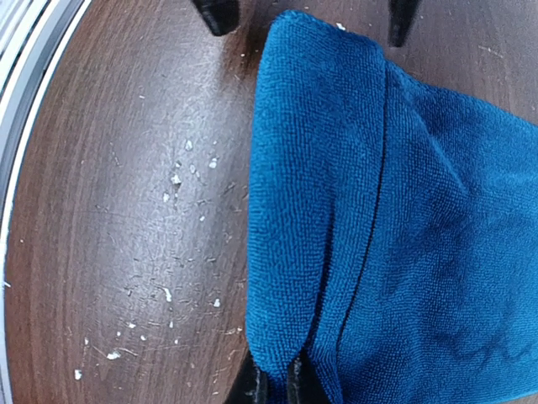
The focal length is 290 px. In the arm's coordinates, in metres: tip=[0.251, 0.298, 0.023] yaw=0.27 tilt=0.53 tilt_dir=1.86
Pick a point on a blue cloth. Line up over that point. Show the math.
Blue cloth: at (392, 209)
Spot straight below the gripper: (277, 353)
Gap right in the image: about 0.043 m
Gap up in the image: about 0.051 m
Image right, in the arm's axes = (cos(yaw), sin(yaw)) = (cos(0.27), sin(0.27)) = (0.964, 0.267)
Image up, in the arm's axes = (-sin(yaw), cos(yaw)) = (-0.267, 0.964)
Move = gap right * image right + gap up * image up = 0.043 * (0.964, 0.267) + 0.051 * (-0.267, 0.964) = (0.028, 0.061) m
Goal = tip + move = (0.251, 0.298) + (0.028, 0.061) = (0.279, 0.359) m
Distance to move = sqrt(0.028^2 + 0.061^2) = 0.067 m
Lined up already (within 0.02 m)? 0.067 >= 0.02, so no
